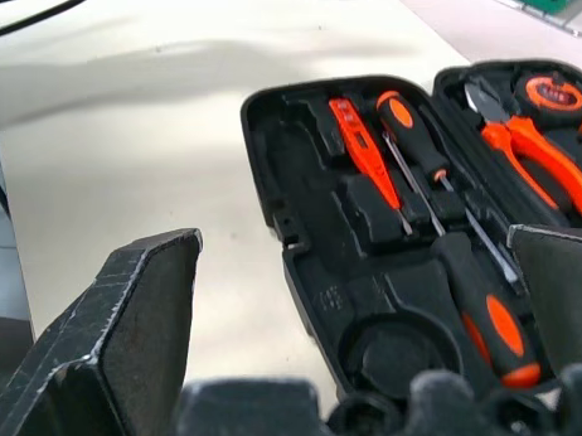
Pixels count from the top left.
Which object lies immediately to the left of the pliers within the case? A screwdriver with an orange-and-black handle
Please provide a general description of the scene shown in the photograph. An open black molded case holding several hand tools with orange and black coloring rests on a pale surface. The dark jaws of a gripper are visible along the lower part of the view, and a dark cable crosses the upper left corner.
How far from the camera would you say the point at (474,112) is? 13.8 inches from the camera.
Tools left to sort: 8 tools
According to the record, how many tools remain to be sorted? There are 8 tools left to sort.
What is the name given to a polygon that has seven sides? A heptagon
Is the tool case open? Yes, it is open.
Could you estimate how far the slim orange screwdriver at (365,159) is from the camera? 12.3 inches, roughly.
